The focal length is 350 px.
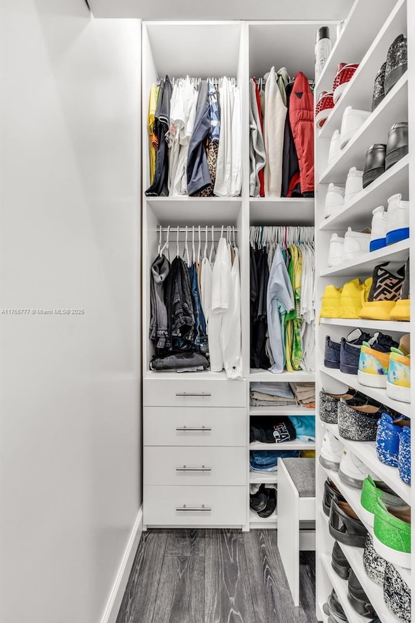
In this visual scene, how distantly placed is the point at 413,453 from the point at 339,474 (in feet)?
1.62

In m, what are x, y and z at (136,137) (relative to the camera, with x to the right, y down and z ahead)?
(-0.37, -0.91, 1.84)

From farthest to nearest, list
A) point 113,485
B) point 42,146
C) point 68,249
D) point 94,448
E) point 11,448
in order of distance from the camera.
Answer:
point 113,485
point 94,448
point 68,249
point 42,146
point 11,448

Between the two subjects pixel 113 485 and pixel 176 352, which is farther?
pixel 176 352

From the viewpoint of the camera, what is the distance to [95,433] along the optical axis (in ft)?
3.77

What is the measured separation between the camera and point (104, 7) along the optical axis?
108 centimetres

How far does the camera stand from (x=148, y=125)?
1.93m

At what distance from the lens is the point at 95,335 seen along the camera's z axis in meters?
1.16

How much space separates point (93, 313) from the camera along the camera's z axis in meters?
1.15

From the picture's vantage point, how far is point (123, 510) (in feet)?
4.93

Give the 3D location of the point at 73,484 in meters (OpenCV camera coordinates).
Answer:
(-0.37, 0.47, 0.96)

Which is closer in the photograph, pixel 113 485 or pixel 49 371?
pixel 49 371

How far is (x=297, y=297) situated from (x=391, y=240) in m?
1.15

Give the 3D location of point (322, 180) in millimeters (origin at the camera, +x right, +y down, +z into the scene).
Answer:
(426, -485, 1296)

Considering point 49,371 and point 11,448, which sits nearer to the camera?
point 11,448

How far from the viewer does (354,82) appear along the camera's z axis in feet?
3.33

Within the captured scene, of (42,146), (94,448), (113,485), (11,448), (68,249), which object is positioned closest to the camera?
(11,448)

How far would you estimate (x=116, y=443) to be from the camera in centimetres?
141

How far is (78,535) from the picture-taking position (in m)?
0.98

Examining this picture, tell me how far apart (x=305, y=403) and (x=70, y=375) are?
1406mm

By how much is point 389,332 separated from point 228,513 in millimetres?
1311

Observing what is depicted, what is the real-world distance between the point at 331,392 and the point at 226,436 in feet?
2.47

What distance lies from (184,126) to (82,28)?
0.90 meters
